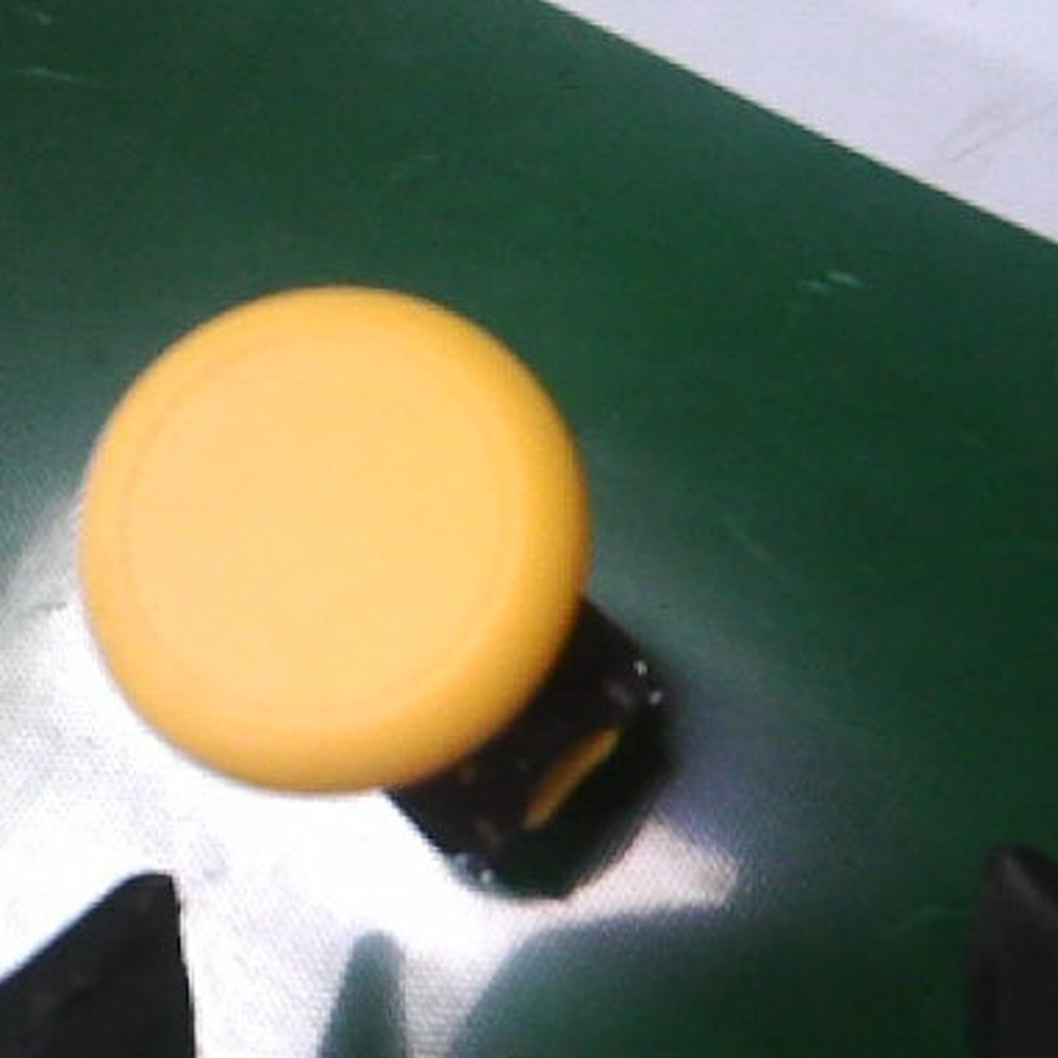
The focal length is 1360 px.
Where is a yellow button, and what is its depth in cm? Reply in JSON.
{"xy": [337, 512], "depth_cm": 10.0}
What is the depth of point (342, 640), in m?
0.097
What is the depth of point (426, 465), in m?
0.100
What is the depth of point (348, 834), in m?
0.169
